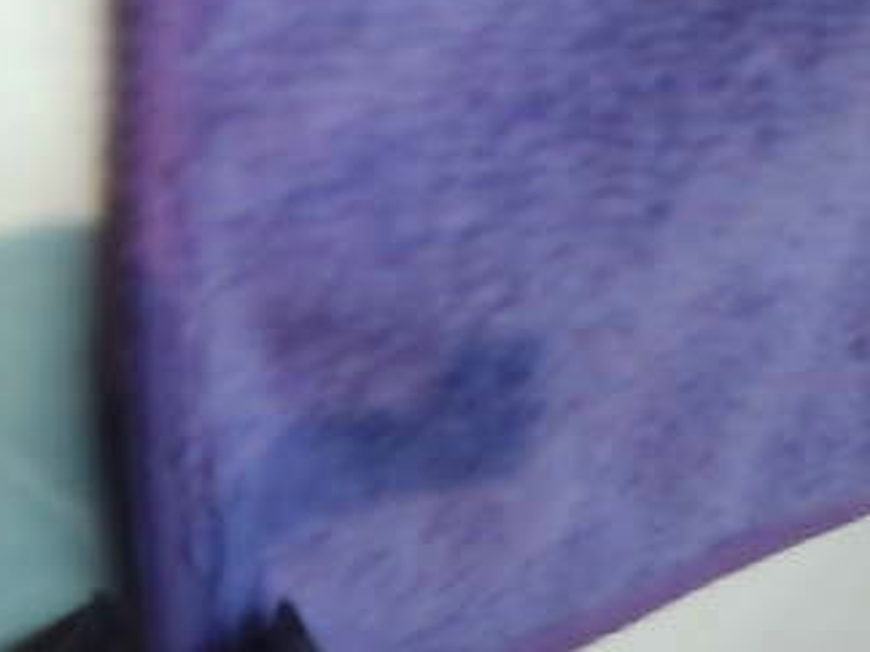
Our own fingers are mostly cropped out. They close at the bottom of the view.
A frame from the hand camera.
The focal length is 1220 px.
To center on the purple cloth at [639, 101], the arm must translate right.
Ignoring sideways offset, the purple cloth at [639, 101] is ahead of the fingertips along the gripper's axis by 0.031 metres.
